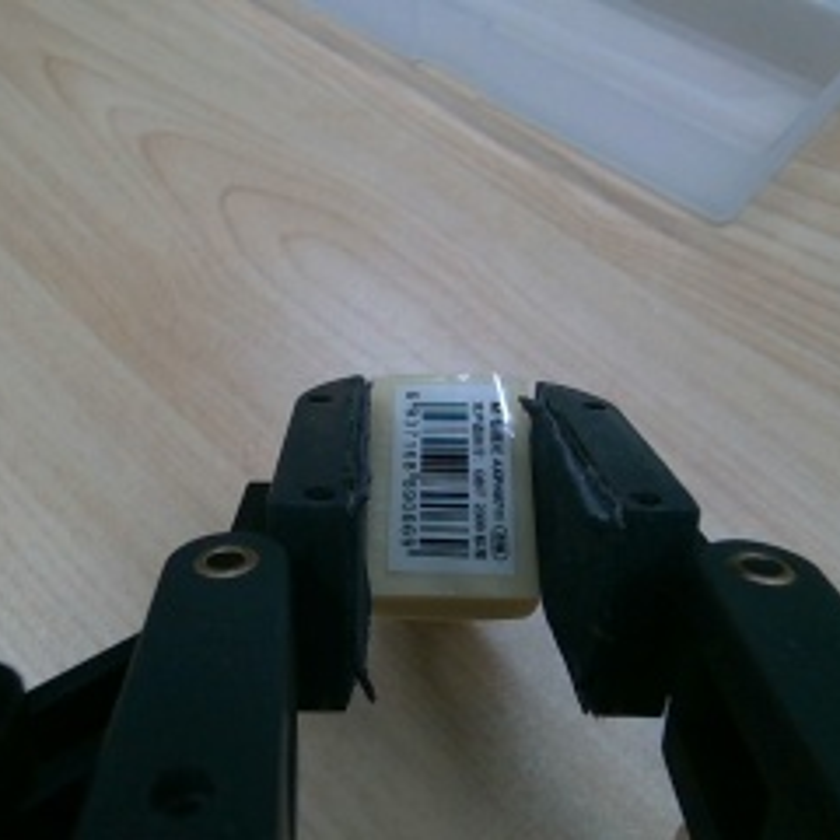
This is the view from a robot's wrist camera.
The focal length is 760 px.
[request] Estimate the distance from the camera to the small cream eraser. Measure in inches. No need to be exact.
[reply] 4
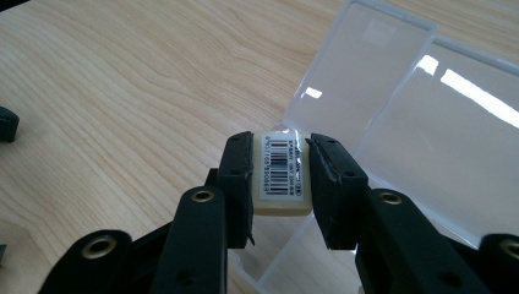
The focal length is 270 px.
[request] Estimate the distance from the camera to the barcode label. Measure in inches. No need to be exact.
[reply] 4
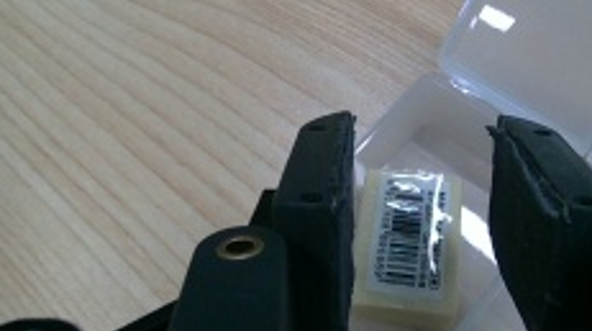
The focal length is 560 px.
[request] Estimate the distance from the camera to the small cream eraser. Measure in inches. No need to be exact.
[reply] 5
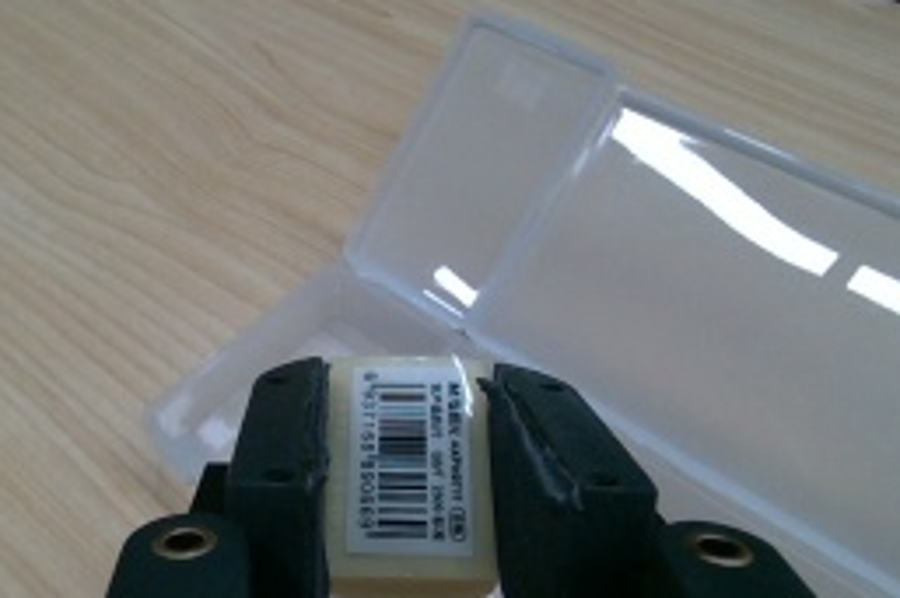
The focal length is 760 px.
[request] Estimate the distance from the camera to the small cream eraser. Measure in inches. No need to be exact.
[reply] 4
